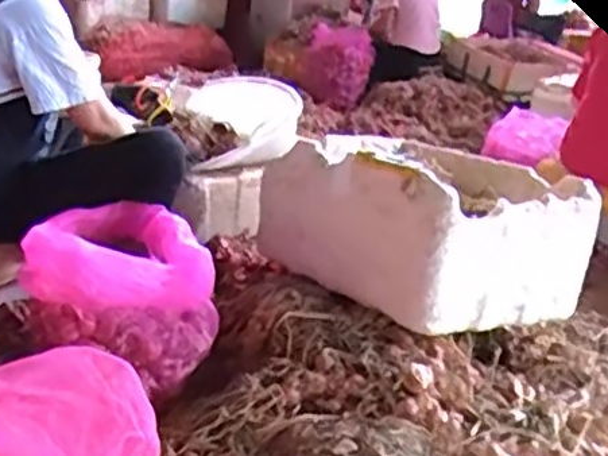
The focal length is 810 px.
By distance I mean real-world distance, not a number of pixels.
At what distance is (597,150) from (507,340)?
84.2 cm

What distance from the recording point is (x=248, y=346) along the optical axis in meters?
1.442

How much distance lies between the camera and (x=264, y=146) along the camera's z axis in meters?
1.875

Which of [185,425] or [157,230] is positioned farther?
[157,230]

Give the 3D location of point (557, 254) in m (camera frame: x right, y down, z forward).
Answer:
(0.479, 0.050, 1.546)

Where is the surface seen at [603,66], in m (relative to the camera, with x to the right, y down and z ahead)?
(0.795, -0.428, 2.175)

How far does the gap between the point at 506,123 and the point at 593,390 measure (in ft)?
4.786

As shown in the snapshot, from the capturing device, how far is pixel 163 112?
1.955m

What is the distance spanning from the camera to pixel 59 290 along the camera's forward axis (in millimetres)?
1358

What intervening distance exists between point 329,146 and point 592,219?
1.919 ft

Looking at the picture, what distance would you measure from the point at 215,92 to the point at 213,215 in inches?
16.11

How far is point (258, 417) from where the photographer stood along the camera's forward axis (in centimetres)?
132.3

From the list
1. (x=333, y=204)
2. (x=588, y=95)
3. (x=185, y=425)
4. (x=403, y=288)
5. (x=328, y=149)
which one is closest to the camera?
(x=185, y=425)

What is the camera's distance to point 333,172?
159.9 cm

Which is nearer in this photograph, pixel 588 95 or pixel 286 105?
pixel 286 105

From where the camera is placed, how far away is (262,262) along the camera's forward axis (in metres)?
1.859

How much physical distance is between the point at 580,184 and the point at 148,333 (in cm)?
87.0

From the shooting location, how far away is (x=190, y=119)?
1.981 m

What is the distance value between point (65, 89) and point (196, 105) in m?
0.566

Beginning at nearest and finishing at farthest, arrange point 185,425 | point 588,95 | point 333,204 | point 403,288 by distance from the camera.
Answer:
point 185,425, point 403,288, point 333,204, point 588,95

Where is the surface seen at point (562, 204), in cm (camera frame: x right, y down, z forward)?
(48.2, -4.4, 152.3)

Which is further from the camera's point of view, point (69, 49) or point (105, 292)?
point (69, 49)

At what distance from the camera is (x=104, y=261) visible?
1329 millimetres
